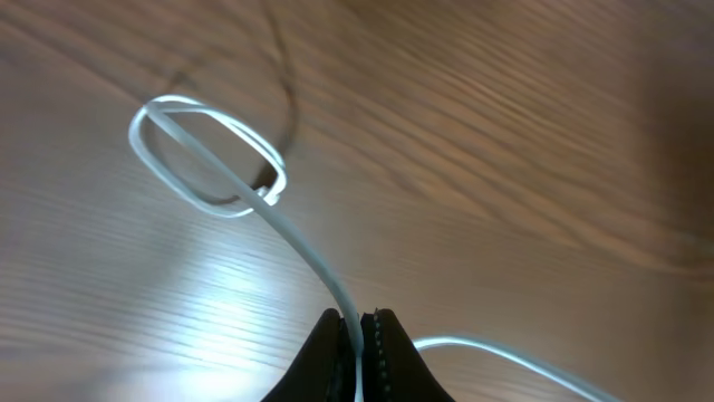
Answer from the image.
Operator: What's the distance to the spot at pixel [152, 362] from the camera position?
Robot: 26.9 cm
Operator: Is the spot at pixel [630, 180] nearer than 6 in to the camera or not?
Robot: No
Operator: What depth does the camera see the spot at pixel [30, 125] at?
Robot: 20.6 cm
